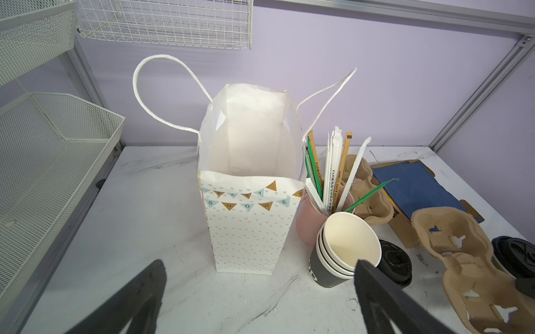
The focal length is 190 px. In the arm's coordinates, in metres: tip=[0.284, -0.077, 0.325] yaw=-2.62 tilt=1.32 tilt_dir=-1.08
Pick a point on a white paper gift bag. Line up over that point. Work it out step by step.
White paper gift bag: pixel (251, 135)
Where the gripper would land: below the image
Offset right in the image: about -0.012 m
Offset up in the image: about 0.304 m
Image right, in the arm's axes = (cos(yaw), sin(yaw)) = (cos(-2.62), sin(-2.62)) = (-0.867, -0.498)
Image up, in the arm's axes = (-sin(yaw), cos(yaw)) = (0.498, -0.867)
Move = offset right * image right + offset up * image up = -0.012 * (-0.867, -0.498) + 0.304 * (0.498, -0.867) = (0.162, -0.258) m
Goal = tip + move = (0.284, -0.077) + (0.162, -0.258) = (0.446, -0.335) m
Distance to move = sqrt(0.162^2 + (-0.258)^2) = 0.305 m
Lined up to begin with (within 0.02 m)? 0.305 >= 0.02, so no
